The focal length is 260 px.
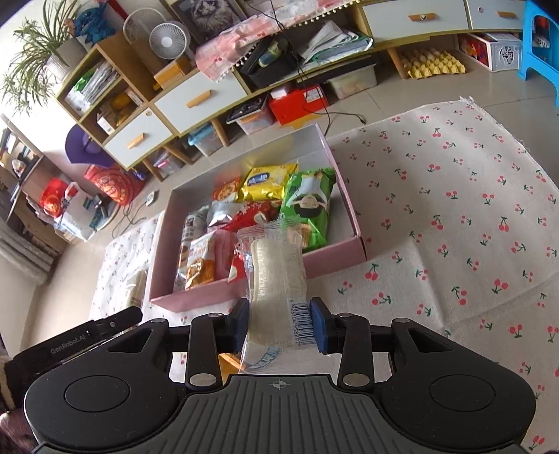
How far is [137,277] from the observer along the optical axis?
398 mm

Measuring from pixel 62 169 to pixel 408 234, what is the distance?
2158 mm

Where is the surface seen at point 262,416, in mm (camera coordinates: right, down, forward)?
(-4, 36, 45)

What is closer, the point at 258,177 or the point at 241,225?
the point at 241,225

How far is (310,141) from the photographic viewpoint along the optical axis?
1.138 feet

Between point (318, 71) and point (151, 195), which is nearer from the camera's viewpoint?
point (318, 71)

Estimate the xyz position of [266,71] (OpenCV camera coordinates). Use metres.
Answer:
(-0.055, -0.633, 0.831)

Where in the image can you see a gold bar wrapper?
(229, 361)

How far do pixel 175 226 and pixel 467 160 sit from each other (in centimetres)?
40.7

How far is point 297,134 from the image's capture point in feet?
1.108

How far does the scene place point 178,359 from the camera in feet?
0.902

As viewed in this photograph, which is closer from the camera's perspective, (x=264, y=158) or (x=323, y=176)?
(x=323, y=176)

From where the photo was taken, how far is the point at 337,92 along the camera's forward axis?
94.3cm

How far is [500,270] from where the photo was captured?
17.3 centimetres

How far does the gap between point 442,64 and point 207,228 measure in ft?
3.896

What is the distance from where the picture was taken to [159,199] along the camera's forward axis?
1219mm

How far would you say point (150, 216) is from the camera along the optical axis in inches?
46.24

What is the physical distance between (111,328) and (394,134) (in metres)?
0.391
